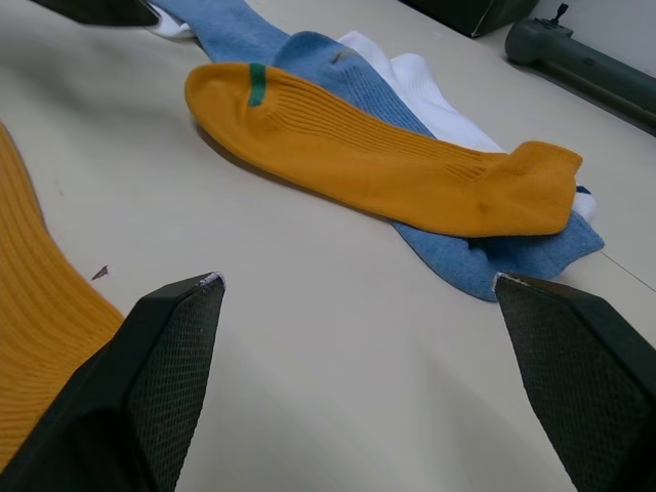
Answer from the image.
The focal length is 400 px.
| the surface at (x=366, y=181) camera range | 20.5 cm |
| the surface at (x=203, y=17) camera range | 27.9 cm |
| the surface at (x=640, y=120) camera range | 38.2 cm |
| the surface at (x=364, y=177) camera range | 20.6 cm |
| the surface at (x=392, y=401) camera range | 13.8 cm |
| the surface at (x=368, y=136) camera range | 22.7 cm |
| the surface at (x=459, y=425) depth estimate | 13.6 cm |
